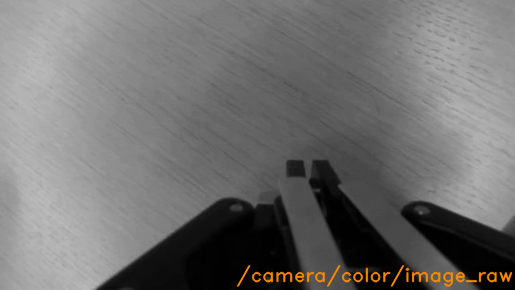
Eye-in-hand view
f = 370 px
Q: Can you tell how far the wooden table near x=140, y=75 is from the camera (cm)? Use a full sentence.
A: From where the picture was taken, the wooden table near x=140, y=75 is about 26.0 centimeters away.
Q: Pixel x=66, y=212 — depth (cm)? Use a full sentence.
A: Looking through the camera, pixel x=66, y=212 is about 27.3 centimeters away.
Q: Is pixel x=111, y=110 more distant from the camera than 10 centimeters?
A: Yes
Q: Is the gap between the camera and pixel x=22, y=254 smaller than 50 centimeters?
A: Yes
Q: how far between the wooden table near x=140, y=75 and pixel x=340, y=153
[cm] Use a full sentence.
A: The segment joining the wooden table near x=140, y=75 and pixel x=340, y=153 has a length of 14.7 centimeters.
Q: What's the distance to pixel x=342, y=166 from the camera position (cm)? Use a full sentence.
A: Pixel x=342, y=166 appears at a camera distance of 23.6 centimeters.
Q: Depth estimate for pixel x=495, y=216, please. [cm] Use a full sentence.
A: The estimated depth of pixel x=495, y=216 from the camera is 22.2 centimeters.
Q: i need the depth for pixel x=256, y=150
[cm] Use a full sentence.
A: Seen from the camera, pixel x=256, y=150 lies at a depth of 24.5 centimeters.
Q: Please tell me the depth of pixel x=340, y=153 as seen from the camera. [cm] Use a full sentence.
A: The estimated depth of pixel x=340, y=153 from the camera is 23.6 centimeters.
